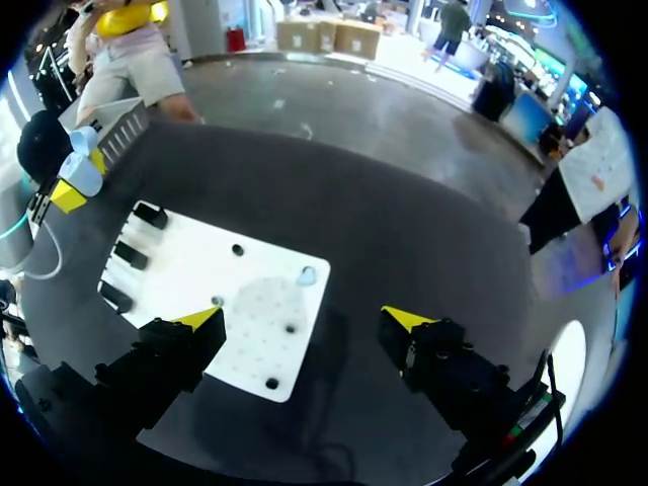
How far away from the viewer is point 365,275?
226 mm

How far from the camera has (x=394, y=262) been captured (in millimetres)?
233

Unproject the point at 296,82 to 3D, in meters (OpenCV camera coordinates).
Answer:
(-0.148, -1.520, 1.723)

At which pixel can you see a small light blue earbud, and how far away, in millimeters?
(306, 274), 216 millimeters

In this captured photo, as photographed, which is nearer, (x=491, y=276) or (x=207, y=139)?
(x=491, y=276)

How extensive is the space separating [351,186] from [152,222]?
0.859ft

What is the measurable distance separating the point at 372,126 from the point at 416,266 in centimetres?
152.7

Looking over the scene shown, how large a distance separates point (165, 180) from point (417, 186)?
381 mm

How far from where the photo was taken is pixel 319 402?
6.63 inches

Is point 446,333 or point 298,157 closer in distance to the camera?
point 446,333

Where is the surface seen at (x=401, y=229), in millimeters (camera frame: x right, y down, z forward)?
(112, -8, 250)

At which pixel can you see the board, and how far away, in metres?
(204, 265), 0.217 metres

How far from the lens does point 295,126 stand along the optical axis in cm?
140.8

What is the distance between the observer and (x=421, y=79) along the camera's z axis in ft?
5.883

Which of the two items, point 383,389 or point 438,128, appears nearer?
point 383,389

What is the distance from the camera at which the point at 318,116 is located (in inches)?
57.51

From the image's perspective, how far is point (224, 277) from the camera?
0.213 metres

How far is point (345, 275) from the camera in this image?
225 mm

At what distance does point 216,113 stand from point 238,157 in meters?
1.681
